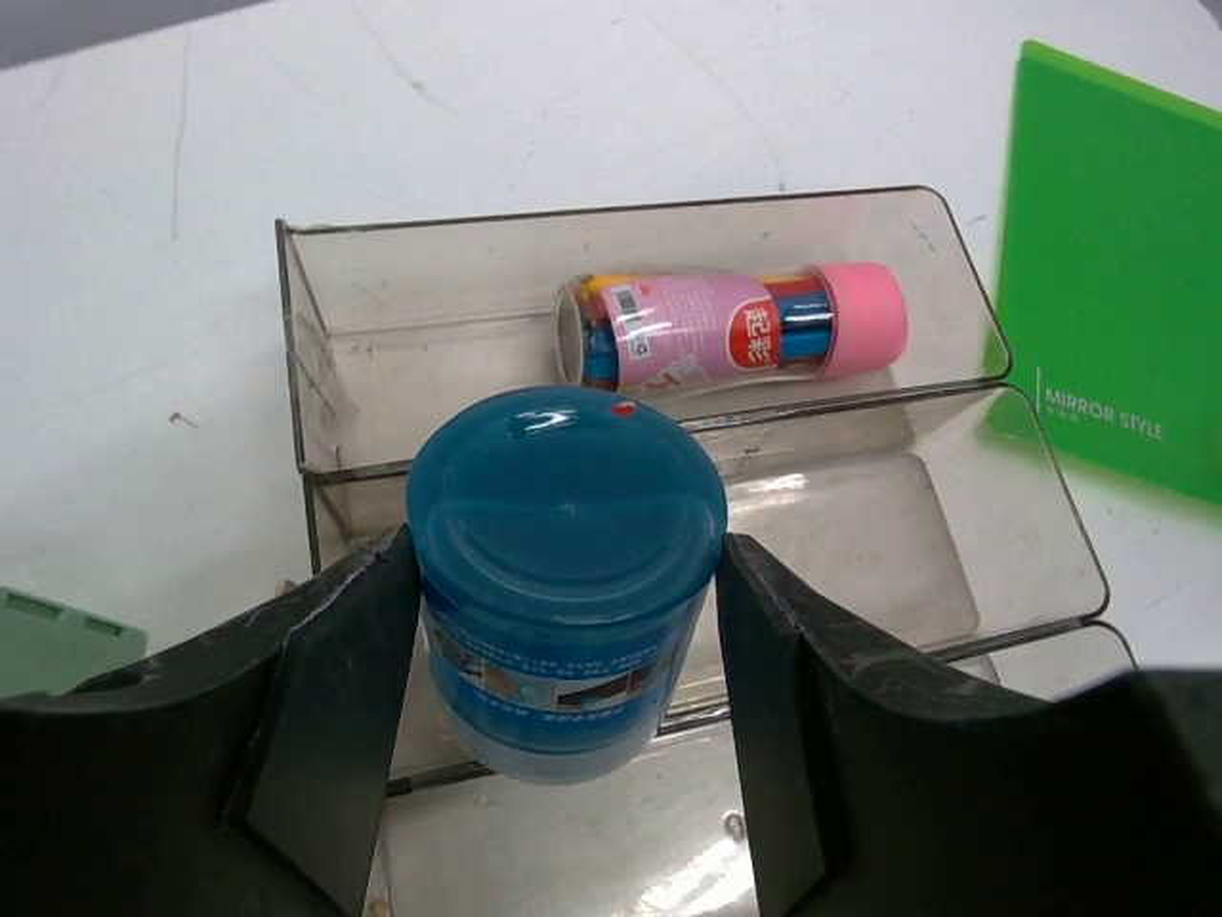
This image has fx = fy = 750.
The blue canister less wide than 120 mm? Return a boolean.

true

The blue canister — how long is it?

84 mm

